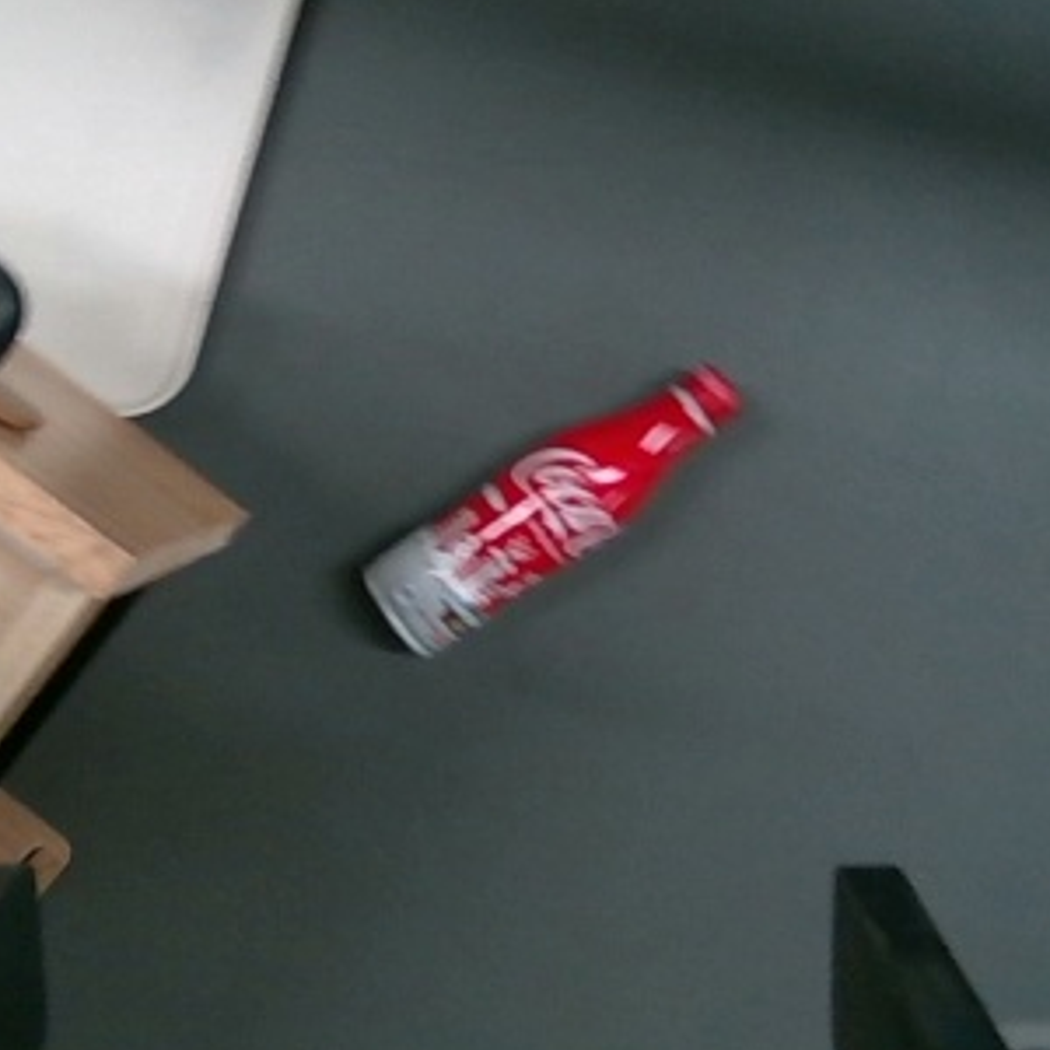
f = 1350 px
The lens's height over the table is 0.65 metres.
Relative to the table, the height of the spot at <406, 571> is 0.05 metres.
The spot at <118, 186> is 0.00 metres above the table.
